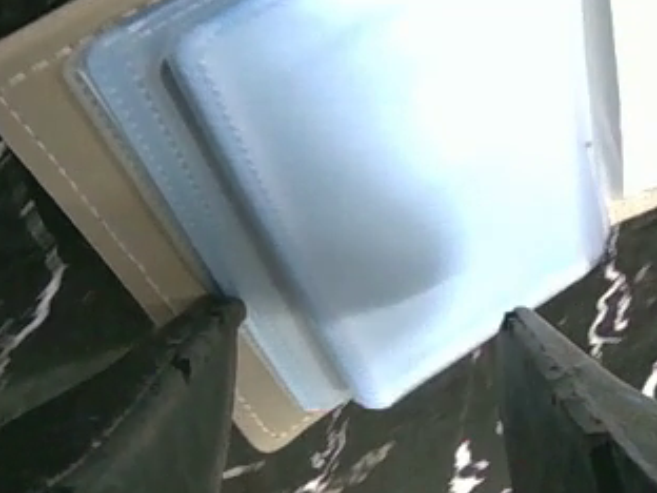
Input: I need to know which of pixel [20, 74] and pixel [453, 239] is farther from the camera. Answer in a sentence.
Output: Depth comparison of pixel [20, 74] and pixel [453, 239]: the farther is pixel [453, 239].
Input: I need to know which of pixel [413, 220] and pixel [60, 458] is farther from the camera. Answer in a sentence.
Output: Depth comparison of pixel [413, 220] and pixel [60, 458]: the farther is pixel [413, 220].
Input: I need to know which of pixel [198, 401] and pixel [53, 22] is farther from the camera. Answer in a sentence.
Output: Depth comparison of pixel [198, 401] and pixel [53, 22]: the farther is pixel [198, 401].
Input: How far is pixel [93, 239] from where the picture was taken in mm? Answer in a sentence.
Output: The z-distance from the camera to pixel [93, 239] is 130mm.
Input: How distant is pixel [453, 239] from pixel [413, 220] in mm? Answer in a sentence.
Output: The actual distance between pixel [413, 220] and pixel [453, 239] is close to 11mm.
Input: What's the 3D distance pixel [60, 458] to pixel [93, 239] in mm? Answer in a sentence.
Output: Pixel [93, 239] lies at a distance from pixel [60, 458] of about 50mm.
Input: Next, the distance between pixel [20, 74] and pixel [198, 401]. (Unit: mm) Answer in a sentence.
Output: Measured point to point, pixel [20, 74] and pixel [198, 401] are 50mm apart.
